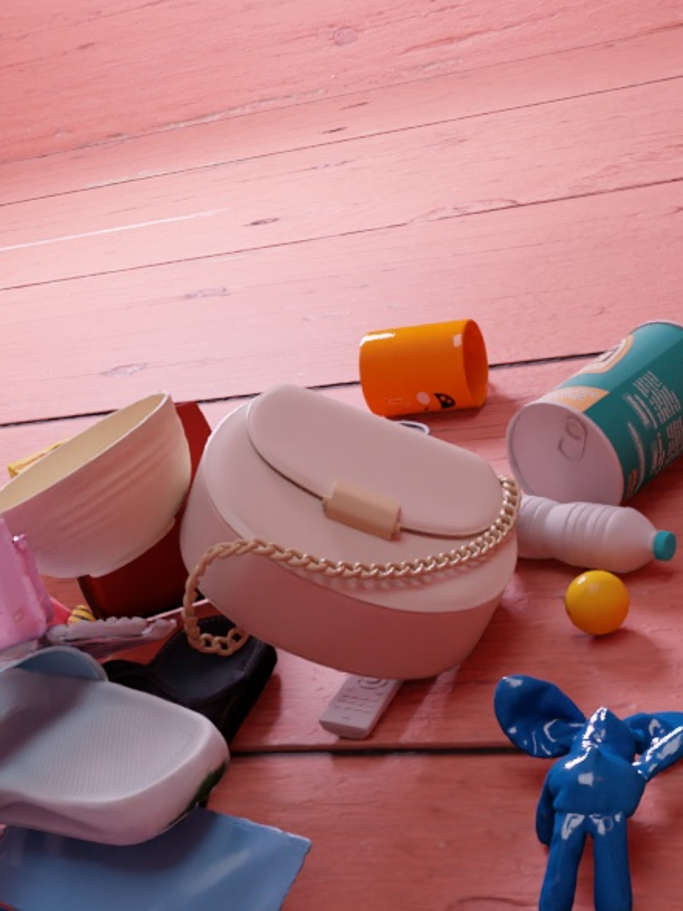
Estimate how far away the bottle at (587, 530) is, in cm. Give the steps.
Edges: (516, 523), (676, 548)
Physical size ≈ 11.0 cm
Size in pixels = √((676 − 516)² + (548 − 523)²) = 162 px
Focal length ≈ 1420 px
Depth = focal length × physical size / size in pixels = 1420 × 11.0 / 162 = 96.4 cm
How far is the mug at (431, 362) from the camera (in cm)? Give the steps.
Edges: (359, 368), (488, 368)
Physical size ≈ 11.6 cm
Size in pixels = 488 − 359 = 129 px
Depth = focal length × physical size / size in pixels = 1420 × 11.6 / 129 = 127.7 cm
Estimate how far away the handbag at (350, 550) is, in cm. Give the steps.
Edges: (181, 533), (517, 533)
Physical size ≈ 21.8 cm
Size in pixels = 517 − 181 = 336 px
Depth = focal length × physical size / size in pixels = 1420 × 21.8 / 336 = 92.1 cm
